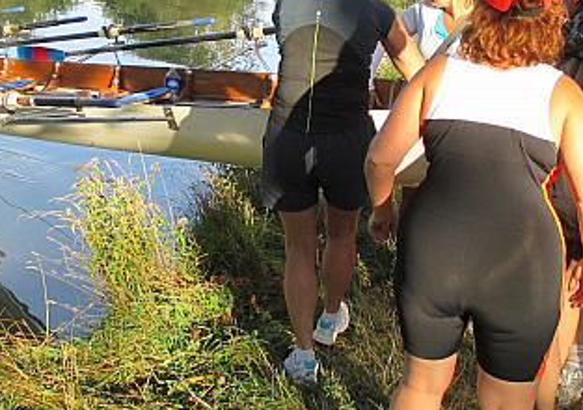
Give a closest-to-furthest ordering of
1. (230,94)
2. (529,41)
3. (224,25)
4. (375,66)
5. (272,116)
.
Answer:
1. (529,41)
2. (272,116)
3. (375,66)
4. (230,94)
5. (224,25)

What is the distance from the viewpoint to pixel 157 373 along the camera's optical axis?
4.08 metres

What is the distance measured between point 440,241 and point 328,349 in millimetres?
1920

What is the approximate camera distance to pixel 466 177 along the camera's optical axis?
2328mm

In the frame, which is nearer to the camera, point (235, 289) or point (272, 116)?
point (272, 116)

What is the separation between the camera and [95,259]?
476cm

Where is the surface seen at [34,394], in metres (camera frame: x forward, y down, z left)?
(3.75, 0.78, 1.07)

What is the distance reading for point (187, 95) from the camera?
21.3ft

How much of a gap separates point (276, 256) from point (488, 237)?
3.11m

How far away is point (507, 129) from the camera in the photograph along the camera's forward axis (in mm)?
2299

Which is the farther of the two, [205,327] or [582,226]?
[205,327]

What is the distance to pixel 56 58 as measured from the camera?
23.5ft

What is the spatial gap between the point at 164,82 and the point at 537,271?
4675 millimetres

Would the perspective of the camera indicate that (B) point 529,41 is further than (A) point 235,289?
No

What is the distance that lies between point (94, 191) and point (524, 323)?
10.2 ft

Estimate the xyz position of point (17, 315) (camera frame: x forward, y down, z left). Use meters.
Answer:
(5.36, 0.66, 1.64)

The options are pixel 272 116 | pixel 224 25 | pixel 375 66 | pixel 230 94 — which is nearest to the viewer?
pixel 272 116

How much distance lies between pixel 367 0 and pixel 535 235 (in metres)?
1.50

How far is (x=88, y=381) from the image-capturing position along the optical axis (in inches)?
158

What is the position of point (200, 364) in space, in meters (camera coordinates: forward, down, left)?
(4.12, 0.73, 0.42)

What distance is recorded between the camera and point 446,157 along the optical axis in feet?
7.74

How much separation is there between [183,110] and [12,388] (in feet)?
8.66

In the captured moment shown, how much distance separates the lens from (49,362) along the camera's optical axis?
157 inches
